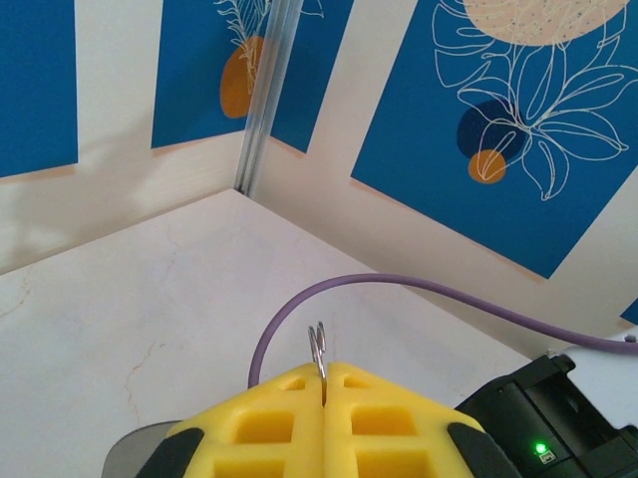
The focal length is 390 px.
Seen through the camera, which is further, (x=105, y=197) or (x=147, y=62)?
(x=105, y=197)

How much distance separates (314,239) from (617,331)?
0.567 metres

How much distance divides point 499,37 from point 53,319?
75.0cm

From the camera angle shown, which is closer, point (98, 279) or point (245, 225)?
point (98, 279)

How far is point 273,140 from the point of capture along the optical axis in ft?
2.855

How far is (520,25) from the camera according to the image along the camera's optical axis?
0.593m

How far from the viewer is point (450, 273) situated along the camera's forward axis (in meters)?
0.780

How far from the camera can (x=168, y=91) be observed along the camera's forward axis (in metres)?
0.619

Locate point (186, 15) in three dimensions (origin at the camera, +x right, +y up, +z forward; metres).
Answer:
(-0.197, 0.332, 0.577)

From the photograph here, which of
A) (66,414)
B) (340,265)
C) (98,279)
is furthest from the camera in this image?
(340,265)

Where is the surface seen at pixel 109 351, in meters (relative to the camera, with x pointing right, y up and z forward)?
(-0.251, -0.135, 0.464)

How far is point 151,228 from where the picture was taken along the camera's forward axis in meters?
0.678

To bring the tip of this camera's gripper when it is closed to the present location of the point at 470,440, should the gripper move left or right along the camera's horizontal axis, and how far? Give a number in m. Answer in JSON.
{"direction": "right", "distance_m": 0.021}

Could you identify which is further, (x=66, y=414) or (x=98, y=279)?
(x=98, y=279)

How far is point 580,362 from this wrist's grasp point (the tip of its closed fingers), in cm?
20.5

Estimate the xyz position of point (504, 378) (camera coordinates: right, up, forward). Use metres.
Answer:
(0.114, -0.087, 0.240)

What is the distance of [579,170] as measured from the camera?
62.1 cm

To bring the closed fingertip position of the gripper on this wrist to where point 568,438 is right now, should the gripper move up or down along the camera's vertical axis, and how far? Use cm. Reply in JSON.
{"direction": "down", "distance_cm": 7.2}

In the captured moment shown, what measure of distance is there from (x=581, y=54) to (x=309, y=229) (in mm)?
584

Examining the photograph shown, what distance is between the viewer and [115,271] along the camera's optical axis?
22.49 inches

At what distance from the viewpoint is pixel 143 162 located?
2.116ft

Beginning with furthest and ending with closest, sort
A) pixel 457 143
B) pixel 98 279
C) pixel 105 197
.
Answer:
pixel 457 143 → pixel 105 197 → pixel 98 279

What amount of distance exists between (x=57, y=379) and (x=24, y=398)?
0.103 ft

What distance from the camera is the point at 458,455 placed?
0.184 ft

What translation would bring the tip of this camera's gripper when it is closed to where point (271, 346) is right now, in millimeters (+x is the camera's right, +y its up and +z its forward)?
(-69, -116, 454)

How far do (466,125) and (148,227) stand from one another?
0.579 metres

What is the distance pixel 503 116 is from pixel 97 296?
0.677 metres
